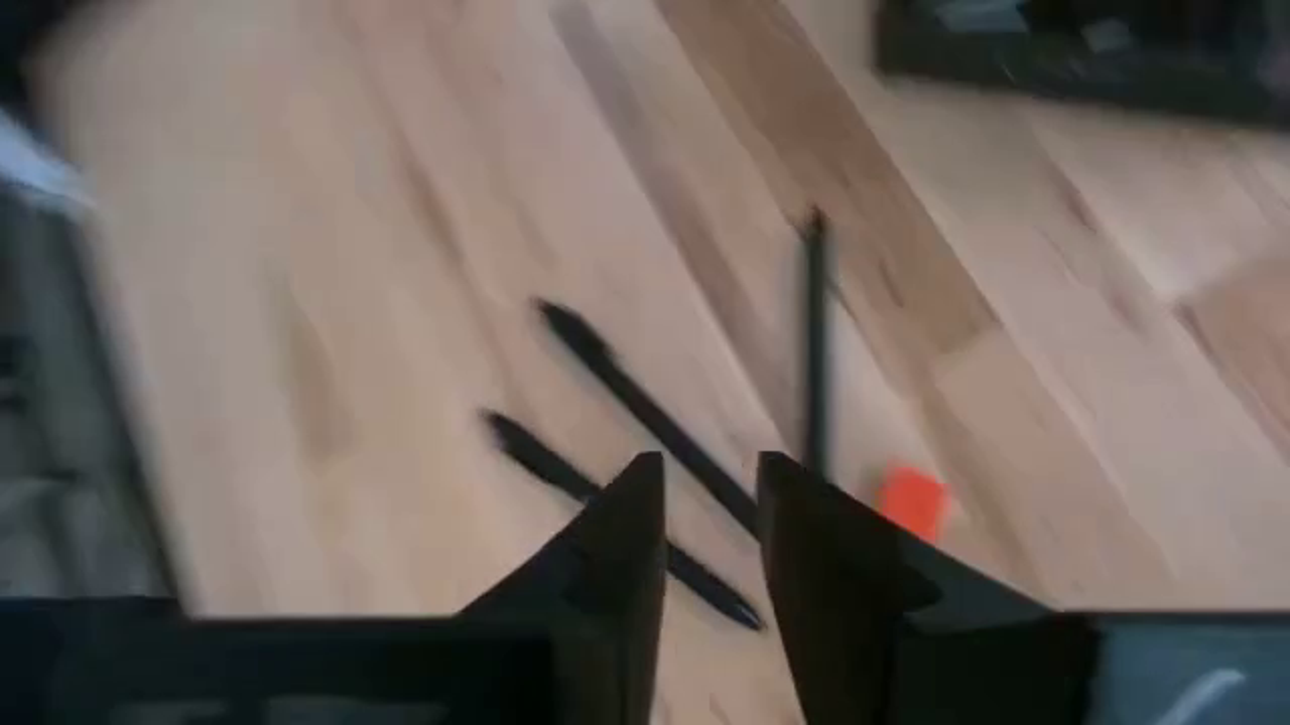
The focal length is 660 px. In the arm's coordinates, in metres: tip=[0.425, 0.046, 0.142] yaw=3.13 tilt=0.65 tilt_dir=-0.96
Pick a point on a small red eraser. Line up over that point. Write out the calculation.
Small red eraser: at (912, 500)
Spot straight below the gripper: (846, 469)
Gap right in the image ≈ 0.022 m
Gap up in the image ≈ -0.010 m
Image right, in the arm's axes = (cos(yaw), sin(yaw)) = (cos(3.13), sin(3.13)) = (-1.000, 0.012)
Image up, in the arm's axes = (-sin(yaw), cos(yaw)) = (-0.012, -1.000)
Move = gap right × image right + gap up × image up = 0.022 × (-1.000, 0.012) + (-0.010) × (-0.012, -1.000) = (-0.022, 0.010) m
Goal = tip + move = (0.425, 0.046) + (-0.022, 0.010) = (0.403, 0.056) m
Distance to move = √((-0.022)² + 0.010²) = 0.024 m
Lined up before the move (within 0.02 m)? 0.024 ≥ 0.02, so no
